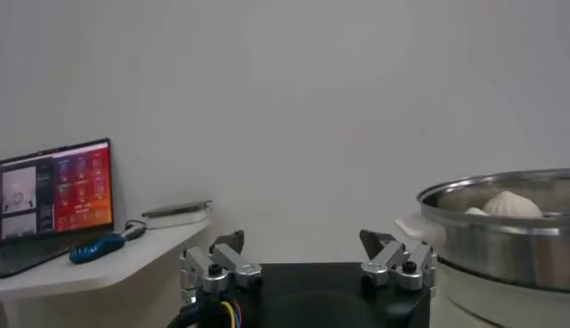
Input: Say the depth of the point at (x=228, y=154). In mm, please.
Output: About 717 millimetres.
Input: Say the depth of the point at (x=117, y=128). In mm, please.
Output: About 755 millimetres.
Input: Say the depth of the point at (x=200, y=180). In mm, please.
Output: About 730 millimetres.
